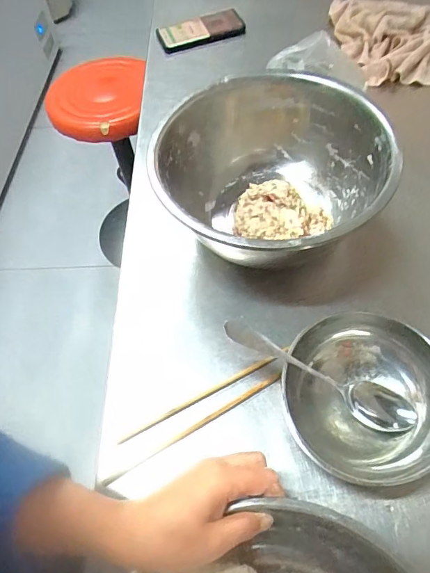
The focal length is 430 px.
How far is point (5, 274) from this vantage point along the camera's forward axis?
4.867 ft

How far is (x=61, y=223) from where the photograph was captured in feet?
5.311

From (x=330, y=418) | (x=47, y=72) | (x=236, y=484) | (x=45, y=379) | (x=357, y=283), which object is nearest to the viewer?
(x=236, y=484)

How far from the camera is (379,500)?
0.393 m

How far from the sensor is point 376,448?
0.403m

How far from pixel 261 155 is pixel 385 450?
39.6cm

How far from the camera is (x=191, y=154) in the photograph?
0.567 m

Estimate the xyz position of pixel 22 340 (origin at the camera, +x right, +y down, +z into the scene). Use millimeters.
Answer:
(-653, 183, 1452)

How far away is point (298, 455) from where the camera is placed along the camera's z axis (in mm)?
416

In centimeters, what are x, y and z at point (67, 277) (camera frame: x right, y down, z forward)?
(-51.4, -3.0, 149.5)

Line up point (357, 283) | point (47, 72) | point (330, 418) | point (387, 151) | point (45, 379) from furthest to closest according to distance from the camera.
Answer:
point (47, 72) → point (45, 379) → point (357, 283) → point (387, 151) → point (330, 418)

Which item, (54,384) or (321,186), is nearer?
(321,186)

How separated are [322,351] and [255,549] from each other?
185 mm

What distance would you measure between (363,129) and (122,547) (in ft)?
1.631

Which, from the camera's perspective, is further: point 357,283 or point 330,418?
point 357,283

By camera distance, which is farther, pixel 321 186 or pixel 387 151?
pixel 321 186

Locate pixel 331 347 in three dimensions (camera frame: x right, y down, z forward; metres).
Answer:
(0.116, 0.061, 0.426)

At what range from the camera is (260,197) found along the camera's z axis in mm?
524

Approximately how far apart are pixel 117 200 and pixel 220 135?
1.043 metres

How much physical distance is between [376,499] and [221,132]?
472mm

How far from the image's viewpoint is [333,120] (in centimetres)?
56.6

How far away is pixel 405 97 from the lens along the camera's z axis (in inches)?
28.34

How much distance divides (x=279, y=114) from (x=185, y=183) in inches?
6.47
